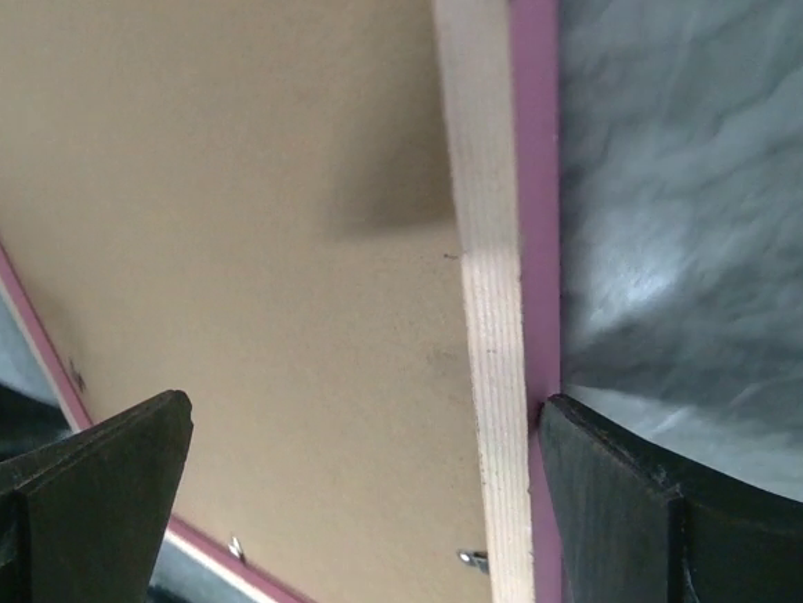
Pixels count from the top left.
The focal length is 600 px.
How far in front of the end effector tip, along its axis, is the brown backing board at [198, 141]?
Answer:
9.0 cm along the approach axis.
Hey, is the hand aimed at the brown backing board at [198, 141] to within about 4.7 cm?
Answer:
no
